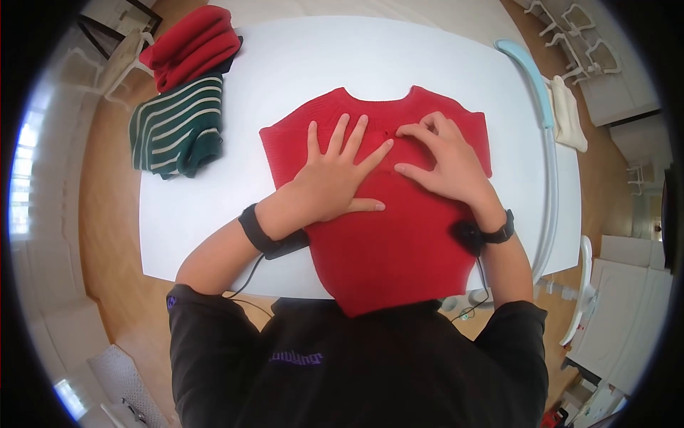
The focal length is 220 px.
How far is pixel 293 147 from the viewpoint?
31.7 centimetres

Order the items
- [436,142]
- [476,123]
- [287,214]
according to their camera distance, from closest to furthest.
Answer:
[287,214] < [436,142] < [476,123]

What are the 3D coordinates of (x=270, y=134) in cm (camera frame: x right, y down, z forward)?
(-11.6, -13.5, 31.5)

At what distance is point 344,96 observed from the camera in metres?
0.335

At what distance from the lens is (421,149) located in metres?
0.331

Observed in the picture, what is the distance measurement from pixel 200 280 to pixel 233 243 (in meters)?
0.090

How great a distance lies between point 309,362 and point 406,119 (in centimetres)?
38.9

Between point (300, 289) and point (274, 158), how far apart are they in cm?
48.8

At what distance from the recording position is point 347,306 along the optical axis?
0.337m

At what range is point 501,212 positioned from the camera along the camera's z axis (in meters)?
0.267

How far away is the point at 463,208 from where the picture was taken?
0.346 m

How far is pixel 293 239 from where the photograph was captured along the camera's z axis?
0.973 feet

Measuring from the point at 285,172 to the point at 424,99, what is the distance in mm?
274

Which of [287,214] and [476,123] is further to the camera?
[476,123]

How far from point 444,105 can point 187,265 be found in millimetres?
522

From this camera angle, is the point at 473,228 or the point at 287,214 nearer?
the point at 287,214

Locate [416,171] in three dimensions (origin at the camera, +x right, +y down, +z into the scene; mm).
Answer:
(109, -72, 313)

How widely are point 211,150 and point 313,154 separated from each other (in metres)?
0.177

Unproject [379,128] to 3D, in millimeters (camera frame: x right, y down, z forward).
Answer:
(59, -149, 337)

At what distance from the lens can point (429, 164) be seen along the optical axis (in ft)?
1.088

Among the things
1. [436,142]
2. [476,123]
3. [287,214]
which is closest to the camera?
[287,214]

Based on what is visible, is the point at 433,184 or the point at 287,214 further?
the point at 433,184

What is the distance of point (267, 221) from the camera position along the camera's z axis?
0.250 meters
